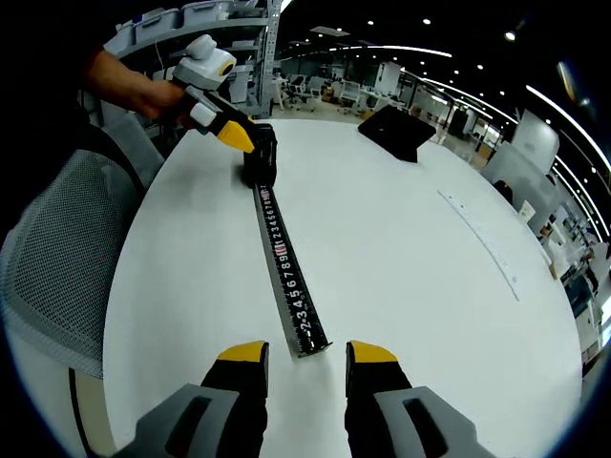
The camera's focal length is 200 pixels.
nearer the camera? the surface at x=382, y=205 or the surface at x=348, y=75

The surface at x=382, y=205

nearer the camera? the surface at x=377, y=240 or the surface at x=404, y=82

The surface at x=377, y=240

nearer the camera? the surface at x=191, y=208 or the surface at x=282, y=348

The surface at x=282, y=348

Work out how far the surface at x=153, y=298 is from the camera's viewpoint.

153 millimeters

